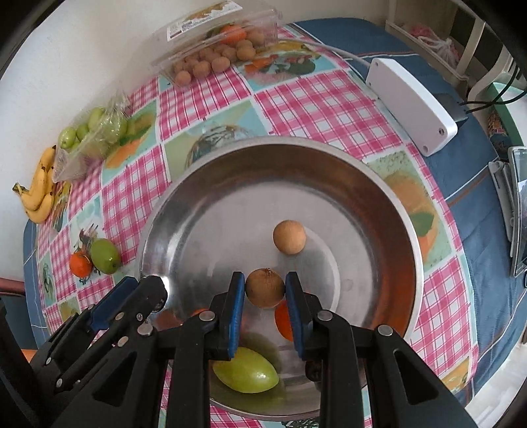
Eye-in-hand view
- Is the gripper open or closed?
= Closed around an object
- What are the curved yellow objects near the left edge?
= They are bananas.
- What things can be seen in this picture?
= There is a black gripper, a large bowl, several round brown fruits, a yellow-green fruit, orange and green fruits, bananas, a bag of green fruit, a clear plastic container, a white device and a patterned tablecloth.
